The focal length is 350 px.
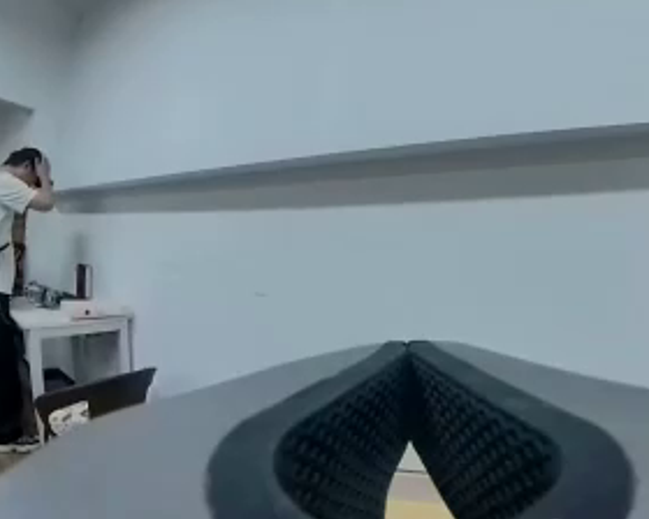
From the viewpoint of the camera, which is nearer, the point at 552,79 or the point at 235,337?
the point at 552,79

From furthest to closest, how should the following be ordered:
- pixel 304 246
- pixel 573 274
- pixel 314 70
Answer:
1. pixel 304 246
2. pixel 314 70
3. pixel 573 274

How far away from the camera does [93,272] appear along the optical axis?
89.31 inches

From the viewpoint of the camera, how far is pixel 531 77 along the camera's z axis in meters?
0.750

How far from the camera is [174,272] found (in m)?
1.778

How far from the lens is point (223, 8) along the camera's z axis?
4.575 ft

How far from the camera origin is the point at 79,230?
2.400 m

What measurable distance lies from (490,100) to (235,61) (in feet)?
3.500

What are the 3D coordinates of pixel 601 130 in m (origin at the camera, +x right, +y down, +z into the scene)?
(0.737, -0.320, 0.707)

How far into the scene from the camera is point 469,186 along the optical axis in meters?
1.023

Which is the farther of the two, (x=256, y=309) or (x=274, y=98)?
(x=256, y=309)

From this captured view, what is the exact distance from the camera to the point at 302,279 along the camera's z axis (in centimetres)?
137.1

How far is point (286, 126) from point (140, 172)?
92.2cm

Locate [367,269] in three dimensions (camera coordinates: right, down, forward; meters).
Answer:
(0.146, 0.038, 1.225)

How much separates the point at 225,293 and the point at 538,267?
1252 millimetres

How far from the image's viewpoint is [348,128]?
105.4 cm

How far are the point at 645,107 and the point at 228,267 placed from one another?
161.9 centimetres

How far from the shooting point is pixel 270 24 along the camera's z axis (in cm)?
123.5

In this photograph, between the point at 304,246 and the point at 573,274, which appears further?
the point at 304,246

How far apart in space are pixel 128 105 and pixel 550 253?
2.147 m

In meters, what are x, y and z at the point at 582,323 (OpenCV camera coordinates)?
(0.738, 0.225, 0.872)

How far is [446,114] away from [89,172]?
2.124 meters

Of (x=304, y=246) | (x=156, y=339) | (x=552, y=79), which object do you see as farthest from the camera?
(x=156, y=339)
